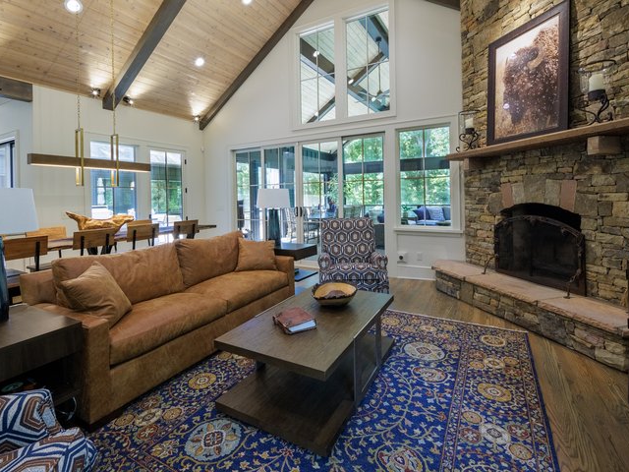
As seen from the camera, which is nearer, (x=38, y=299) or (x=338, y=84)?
(x=38, y=299)

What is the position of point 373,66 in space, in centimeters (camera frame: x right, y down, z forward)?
(93, -264, 520)

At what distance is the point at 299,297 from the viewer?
2.63 meters

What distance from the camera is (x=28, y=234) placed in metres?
4.22

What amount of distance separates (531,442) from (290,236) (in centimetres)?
484

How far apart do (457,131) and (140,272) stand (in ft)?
13.8

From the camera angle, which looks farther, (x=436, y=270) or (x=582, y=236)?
(x=436, y=270)

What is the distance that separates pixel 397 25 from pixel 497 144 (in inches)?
99.0

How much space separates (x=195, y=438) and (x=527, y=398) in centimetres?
191

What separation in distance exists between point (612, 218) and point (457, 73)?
8.95ft

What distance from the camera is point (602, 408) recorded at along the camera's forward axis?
6.22 ft

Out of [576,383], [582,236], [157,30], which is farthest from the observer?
[157,30]

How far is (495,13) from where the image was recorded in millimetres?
3742

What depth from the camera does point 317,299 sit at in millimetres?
2349

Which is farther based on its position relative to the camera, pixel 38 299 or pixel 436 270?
pixel 436 270

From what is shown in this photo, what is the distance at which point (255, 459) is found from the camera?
62.2 inches

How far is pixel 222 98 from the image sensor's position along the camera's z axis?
21.9 feet

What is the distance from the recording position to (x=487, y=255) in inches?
159

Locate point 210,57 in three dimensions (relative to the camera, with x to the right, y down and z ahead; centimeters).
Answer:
(-176, -303, 569)

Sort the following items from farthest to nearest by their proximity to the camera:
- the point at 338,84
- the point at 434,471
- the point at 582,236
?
the point at 338,84
the point at 582,236
the point at 434,471

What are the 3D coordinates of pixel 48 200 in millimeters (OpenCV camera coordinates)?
(-3850, -520, 4888)

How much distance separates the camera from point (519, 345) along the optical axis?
268cm

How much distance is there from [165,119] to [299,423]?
6.34m
